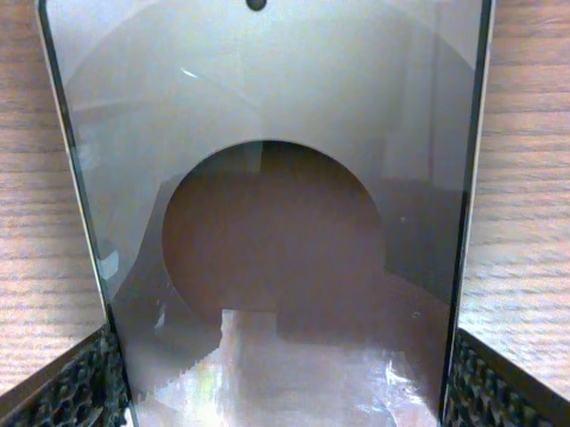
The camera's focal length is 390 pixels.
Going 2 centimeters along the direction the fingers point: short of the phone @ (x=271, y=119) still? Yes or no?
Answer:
no
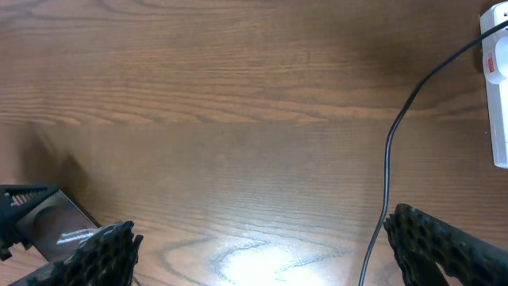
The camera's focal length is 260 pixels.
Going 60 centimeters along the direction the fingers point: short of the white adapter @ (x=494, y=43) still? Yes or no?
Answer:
no
